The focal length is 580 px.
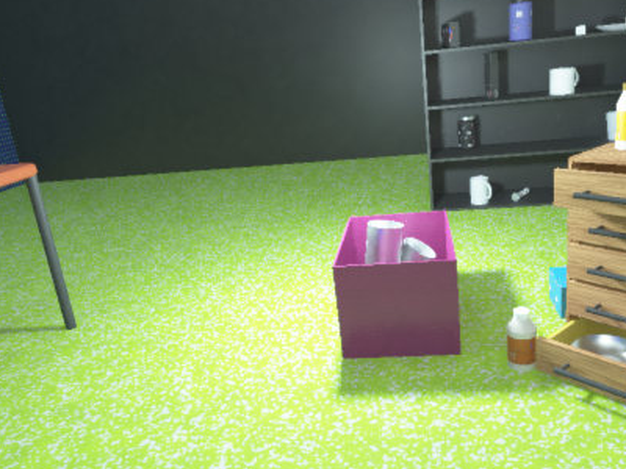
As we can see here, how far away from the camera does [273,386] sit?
1.209 m

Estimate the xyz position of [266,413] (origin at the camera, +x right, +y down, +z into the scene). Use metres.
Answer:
(-0.089, 0.347, 1.120)

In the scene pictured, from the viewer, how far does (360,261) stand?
1.606 meters

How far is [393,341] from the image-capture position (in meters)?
1.250

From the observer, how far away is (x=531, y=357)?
3.715 feet

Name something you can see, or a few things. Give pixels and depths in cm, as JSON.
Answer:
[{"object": "mug", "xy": [384, 241], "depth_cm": 135.3}]

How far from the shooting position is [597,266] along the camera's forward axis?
1088 mm

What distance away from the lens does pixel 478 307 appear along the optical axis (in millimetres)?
1444

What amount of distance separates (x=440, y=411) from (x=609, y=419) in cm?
28.8

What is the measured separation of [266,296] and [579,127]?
1.540 metres

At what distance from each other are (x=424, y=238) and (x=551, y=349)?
53.7 cm

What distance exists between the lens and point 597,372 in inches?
40.16

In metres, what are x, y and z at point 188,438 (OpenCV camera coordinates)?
(-0.229, 0.377, 1.076)

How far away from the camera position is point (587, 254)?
1097 millimetres

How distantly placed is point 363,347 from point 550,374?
388 millimetres
